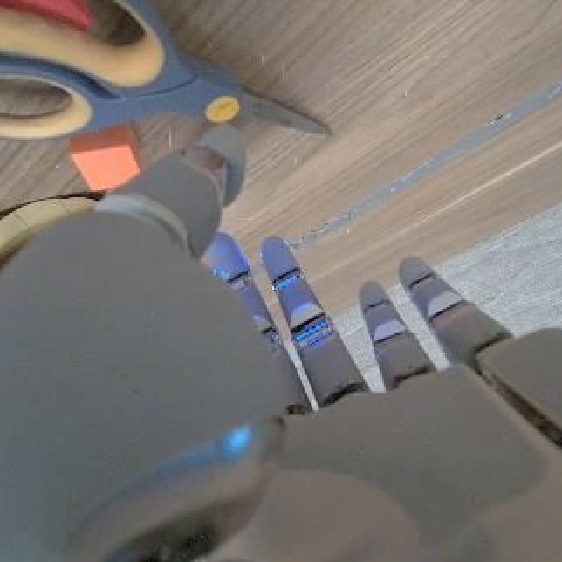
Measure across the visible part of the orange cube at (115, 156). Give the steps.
Actual size ≈ 3.0 cm
Edges: (77, 167), (137, 151)
Size in pixels = √((137 − 77)² + (167 − 151)²) = 62 px
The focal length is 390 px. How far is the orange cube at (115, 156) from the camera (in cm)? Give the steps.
Depth = focal length × actual size / size in pixels = 390 × 3.0 / 62 = 18.9 cm
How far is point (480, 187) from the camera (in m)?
0.412
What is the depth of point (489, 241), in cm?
55.8
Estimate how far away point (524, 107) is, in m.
0.312
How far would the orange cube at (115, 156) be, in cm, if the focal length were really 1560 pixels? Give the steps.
Depth = focal length × actual size / size in pixels = 1560 × 3.0 / 62 = 75.5 cm
